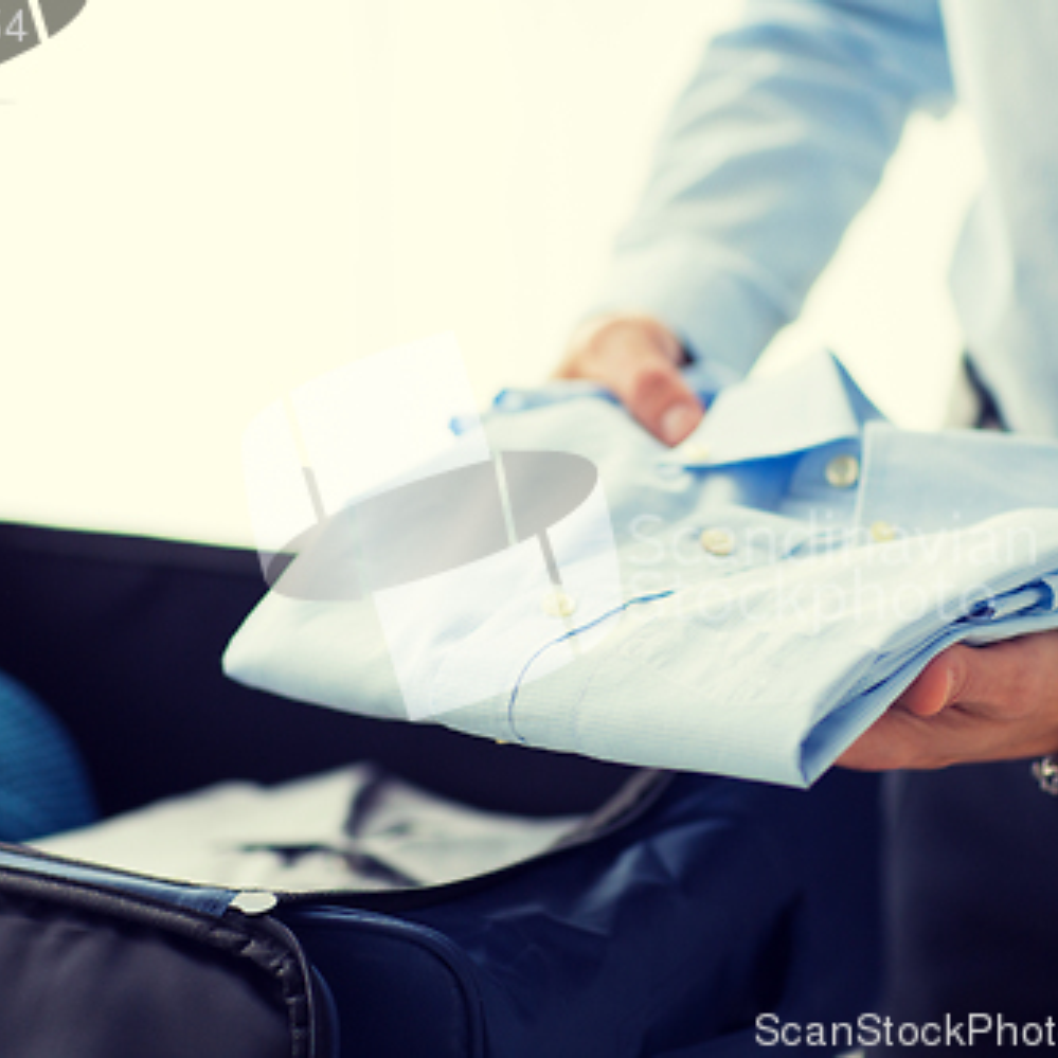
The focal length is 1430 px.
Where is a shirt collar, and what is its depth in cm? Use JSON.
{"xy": [783, 414], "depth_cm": 56.7}
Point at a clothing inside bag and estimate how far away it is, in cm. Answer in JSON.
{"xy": [309, 834], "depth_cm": 64.1}
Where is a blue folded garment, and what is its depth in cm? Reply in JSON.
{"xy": [713, 583], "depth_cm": 47.5}
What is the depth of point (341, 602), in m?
0.50
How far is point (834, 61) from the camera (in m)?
0.72
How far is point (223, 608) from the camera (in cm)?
72.4
